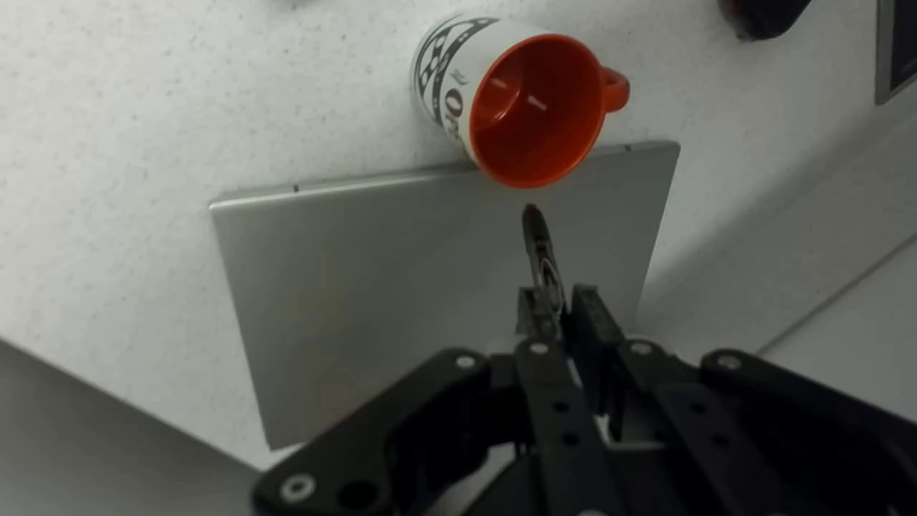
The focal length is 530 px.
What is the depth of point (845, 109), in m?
0.52
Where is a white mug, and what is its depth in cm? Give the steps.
Position in the image: (519, 104)
Endpoints: (435, 27), (588, 152)
Size in pixels = sqrt((588 - 435)^2 + (152 - 27)^2) = 198 px
Real size ≈ 11.8 cm
Distance = focal length * real size / size in pixels = 530 * 11.8 / 198 = 31.6 cm
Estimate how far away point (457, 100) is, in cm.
27.2
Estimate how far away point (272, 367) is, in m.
0.39
